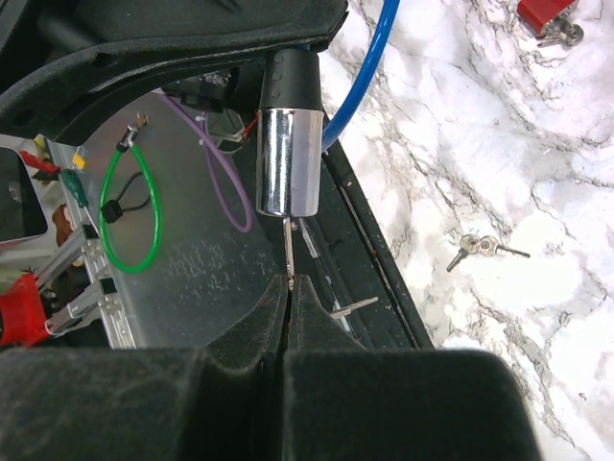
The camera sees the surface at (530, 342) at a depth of 0.347m.
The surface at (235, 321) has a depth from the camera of 0.550m.
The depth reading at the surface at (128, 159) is 0.661m.
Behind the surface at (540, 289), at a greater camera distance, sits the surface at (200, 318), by 0.254m.
